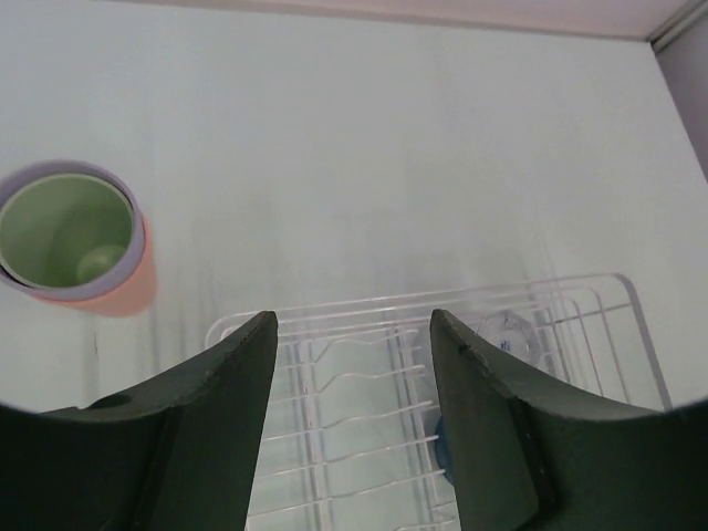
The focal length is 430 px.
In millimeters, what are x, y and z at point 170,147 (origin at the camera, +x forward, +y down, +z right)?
(451, -127, -196)

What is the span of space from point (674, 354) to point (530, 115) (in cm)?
37.3

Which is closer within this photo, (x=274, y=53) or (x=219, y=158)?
(x=219, y=158)

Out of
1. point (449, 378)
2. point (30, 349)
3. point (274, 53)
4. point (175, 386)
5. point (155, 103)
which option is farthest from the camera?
point (274, 53)

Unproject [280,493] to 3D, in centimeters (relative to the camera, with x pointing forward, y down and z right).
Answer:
(38.7, 20.3, -7.0)

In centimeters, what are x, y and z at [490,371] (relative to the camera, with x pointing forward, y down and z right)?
(9.0, 2.1, 2.8)

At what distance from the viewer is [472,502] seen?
0.095 m

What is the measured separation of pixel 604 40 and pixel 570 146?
25.4 cm

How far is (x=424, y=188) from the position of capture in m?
0.524

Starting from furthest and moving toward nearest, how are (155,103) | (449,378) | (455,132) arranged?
(455,132), (155,103), (449,378)

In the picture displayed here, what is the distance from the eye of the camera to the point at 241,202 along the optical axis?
1.492ft

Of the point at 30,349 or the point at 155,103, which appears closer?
the point at 30,349

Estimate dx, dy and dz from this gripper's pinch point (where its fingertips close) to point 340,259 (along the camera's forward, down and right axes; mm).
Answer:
(318, -28, -17)

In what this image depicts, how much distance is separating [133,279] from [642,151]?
2.347ft

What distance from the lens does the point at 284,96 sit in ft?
1.667

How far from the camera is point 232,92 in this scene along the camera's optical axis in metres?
0.490

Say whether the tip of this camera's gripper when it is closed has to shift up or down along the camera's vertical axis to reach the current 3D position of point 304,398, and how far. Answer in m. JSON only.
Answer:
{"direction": "down", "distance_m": 0.108}

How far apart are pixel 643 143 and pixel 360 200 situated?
0.482 metres

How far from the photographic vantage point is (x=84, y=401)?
0.365m

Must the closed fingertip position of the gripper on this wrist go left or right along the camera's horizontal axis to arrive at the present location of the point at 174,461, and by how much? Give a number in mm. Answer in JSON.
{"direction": "left", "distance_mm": 27}

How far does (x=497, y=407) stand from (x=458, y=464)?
40mm

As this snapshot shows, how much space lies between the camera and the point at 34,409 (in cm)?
35.4

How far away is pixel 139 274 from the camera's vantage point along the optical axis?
0.962 feet

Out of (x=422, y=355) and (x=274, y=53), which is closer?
(x=422, y=355)

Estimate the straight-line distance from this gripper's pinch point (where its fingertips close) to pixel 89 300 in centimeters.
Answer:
20.0

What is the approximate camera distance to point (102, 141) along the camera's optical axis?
0.433 metres

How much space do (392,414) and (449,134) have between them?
13.95 inches
